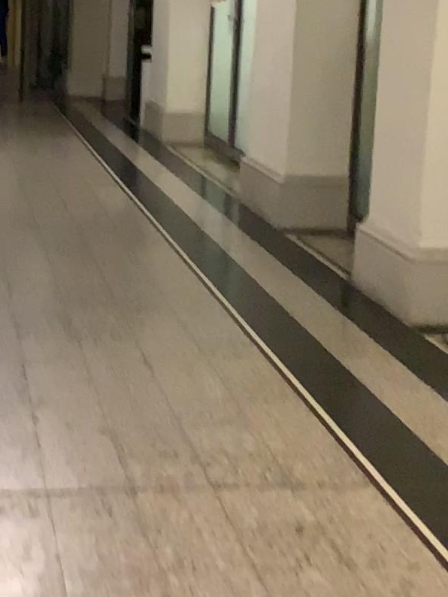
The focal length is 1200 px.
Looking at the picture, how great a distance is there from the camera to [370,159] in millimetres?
4962

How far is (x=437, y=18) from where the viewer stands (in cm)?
443

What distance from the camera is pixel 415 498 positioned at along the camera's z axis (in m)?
2.99

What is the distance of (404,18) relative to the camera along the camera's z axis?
4.63 metres

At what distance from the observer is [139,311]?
4.41 m

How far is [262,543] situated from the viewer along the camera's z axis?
270cm

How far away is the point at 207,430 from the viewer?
10.9ft

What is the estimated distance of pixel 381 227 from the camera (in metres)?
4.83
